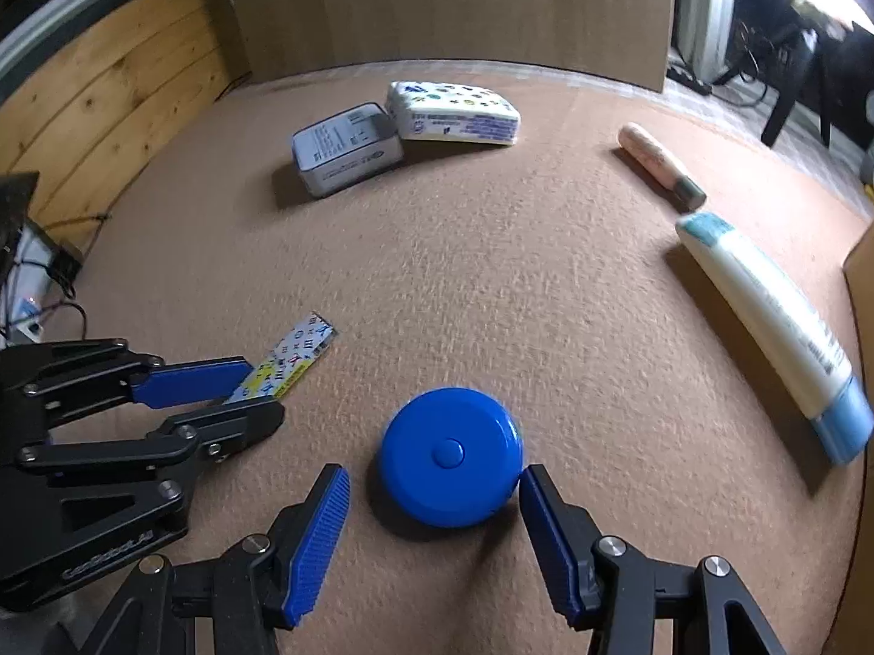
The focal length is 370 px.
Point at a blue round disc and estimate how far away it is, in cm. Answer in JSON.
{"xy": [452, 446], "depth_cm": 12.1}
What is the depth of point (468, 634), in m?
0.111
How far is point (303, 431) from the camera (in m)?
0.154
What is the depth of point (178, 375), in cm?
13.4
